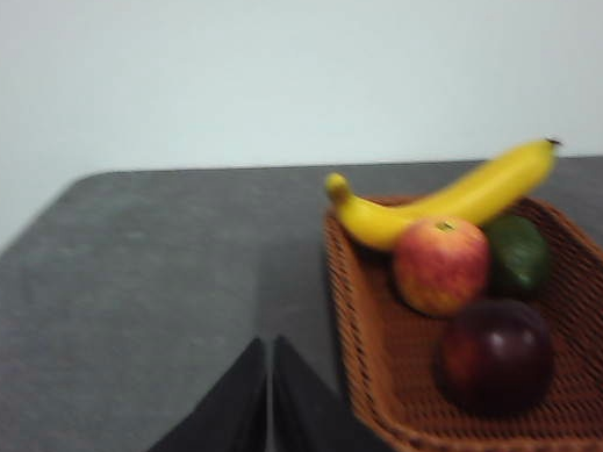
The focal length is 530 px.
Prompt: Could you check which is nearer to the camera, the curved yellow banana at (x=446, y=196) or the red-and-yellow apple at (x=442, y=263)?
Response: The red-and-yellow apple

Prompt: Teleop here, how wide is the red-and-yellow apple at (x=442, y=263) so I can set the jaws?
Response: Roughly 6.8 cm

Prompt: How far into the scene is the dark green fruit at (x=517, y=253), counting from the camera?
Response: Roughly 39.2 cm

